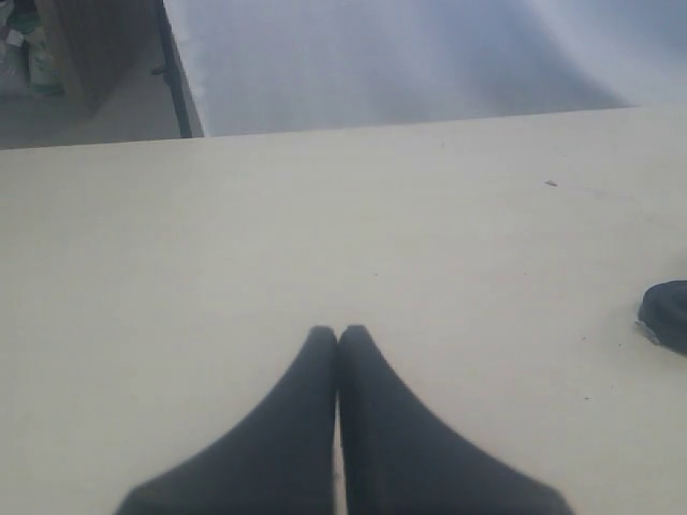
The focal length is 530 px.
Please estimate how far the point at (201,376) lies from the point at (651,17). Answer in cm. 112.5 cm
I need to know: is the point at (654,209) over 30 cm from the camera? Yes
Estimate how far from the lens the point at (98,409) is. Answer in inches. 12.7 in
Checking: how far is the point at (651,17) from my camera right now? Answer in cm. 105.3 cm
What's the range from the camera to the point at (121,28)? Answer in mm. 2716 mm
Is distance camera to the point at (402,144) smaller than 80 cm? Yes
